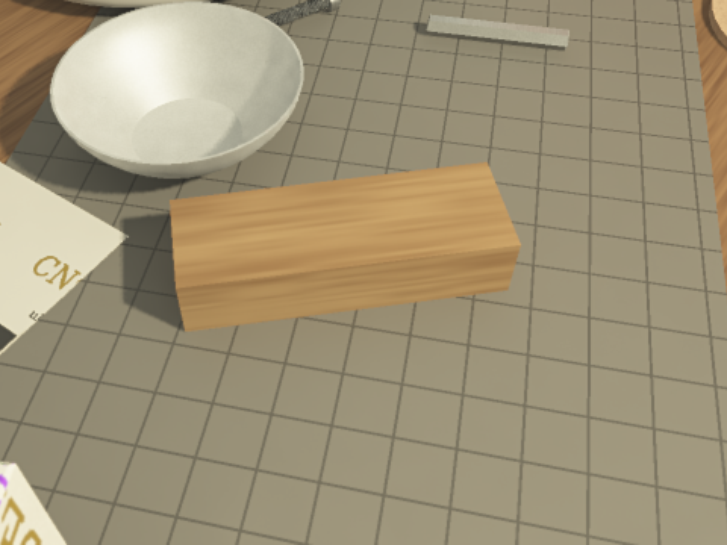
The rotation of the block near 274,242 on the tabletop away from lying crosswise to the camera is 11 deg.
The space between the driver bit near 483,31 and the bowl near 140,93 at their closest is 0.072 metres.
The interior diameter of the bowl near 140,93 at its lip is 0.086 metres.
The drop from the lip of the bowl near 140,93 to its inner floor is 0.027 metres.
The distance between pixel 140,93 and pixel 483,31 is 0.141 metres.
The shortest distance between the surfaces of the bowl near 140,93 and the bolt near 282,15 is 0.031 metres.
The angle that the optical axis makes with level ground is 51 deg.
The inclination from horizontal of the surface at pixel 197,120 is 0 deg.
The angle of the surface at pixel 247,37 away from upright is 32 deg.
